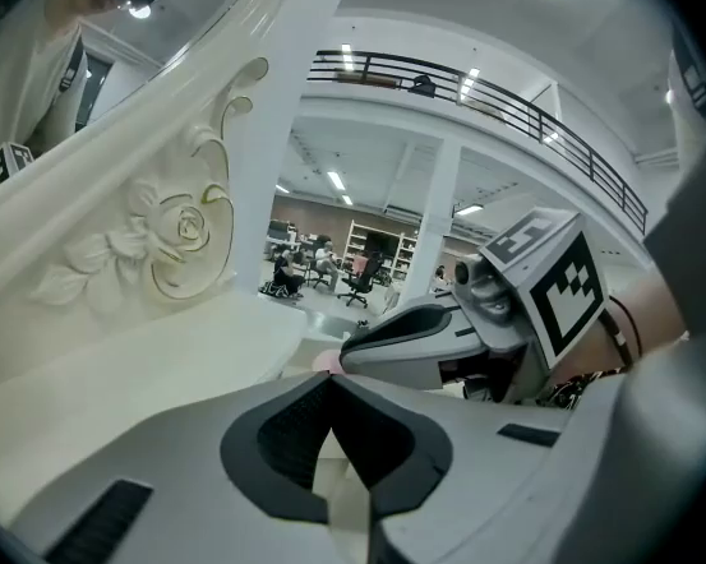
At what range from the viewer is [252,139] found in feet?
0.72

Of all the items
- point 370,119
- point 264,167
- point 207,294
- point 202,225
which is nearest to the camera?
point 202,225

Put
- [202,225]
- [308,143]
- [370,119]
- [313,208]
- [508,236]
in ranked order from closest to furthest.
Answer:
[508,236] < [202,225] < [370,119] < [308,143] < [313,208]

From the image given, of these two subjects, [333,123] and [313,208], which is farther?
[313,208]

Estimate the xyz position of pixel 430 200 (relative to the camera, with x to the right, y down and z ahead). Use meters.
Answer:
(0.890, -0.901, 2.014)

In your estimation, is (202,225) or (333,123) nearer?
(202,225)

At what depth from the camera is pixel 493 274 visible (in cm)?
13.2

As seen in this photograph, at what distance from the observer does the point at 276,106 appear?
0.821ft

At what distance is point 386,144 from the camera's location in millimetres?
2462

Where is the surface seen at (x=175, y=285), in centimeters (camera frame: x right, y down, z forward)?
(-18.7, 0.5, 15.5)

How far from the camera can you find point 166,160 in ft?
0.34

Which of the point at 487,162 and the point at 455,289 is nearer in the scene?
the point at 455,289

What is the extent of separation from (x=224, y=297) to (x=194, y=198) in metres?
0.14

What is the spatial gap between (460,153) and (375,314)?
9.329ft

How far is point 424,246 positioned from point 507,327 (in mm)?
2199

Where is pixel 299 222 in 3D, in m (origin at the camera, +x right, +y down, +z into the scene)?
(-1.370, -1.539, 4.692)

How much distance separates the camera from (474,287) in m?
0.13

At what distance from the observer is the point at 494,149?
5.856 ft

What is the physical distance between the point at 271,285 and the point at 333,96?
9.717ft

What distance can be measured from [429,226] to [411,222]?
8.808ft

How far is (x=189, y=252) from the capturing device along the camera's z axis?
0.15 m

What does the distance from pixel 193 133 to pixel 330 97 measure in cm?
269.2

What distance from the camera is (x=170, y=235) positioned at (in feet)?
0.41
